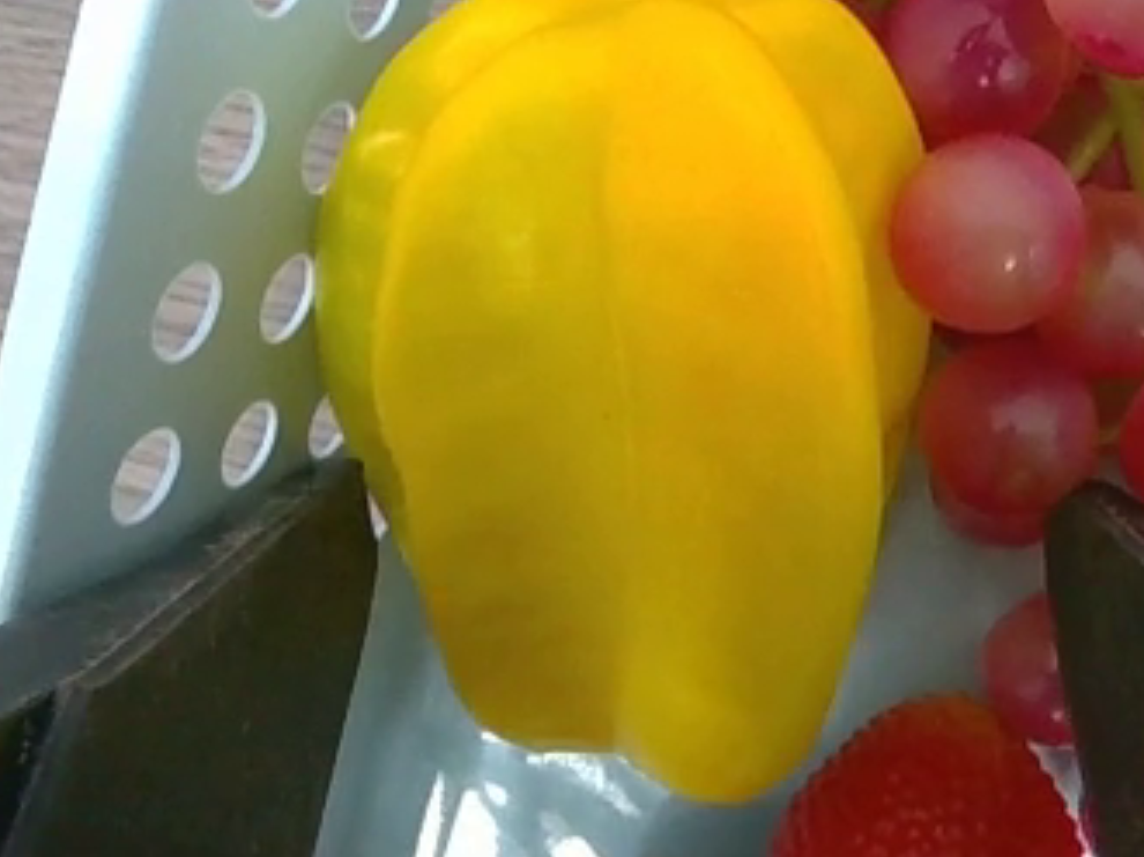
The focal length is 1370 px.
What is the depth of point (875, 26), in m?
0.136
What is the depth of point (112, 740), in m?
0.086
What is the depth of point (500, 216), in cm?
10.6
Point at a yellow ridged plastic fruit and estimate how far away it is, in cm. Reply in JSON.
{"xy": [622, 334], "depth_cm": 10.7}
